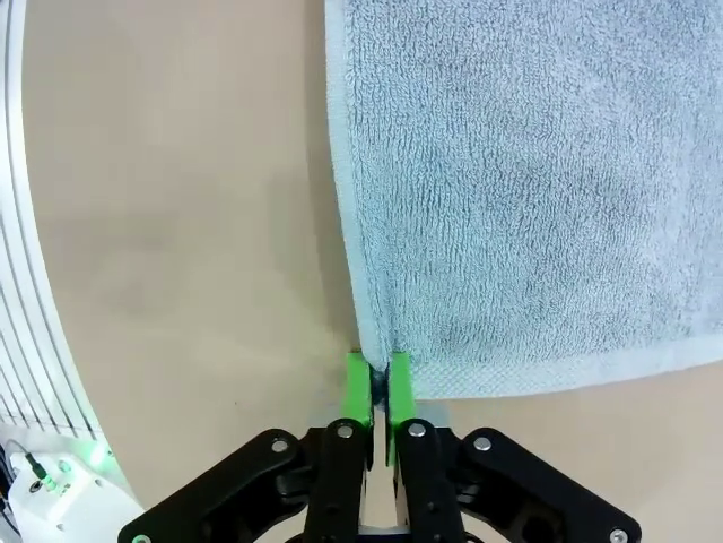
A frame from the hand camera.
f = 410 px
1. Compute the depth of pixel (312, 522) in camera coordinates. Answer in millimetres.
82
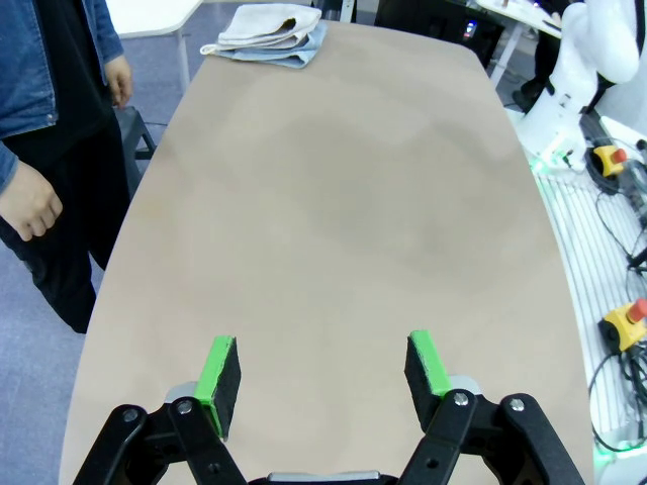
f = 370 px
2. Compute the depth of pixel (312, 188) in camera coordinates. Answer in millimetres.
468
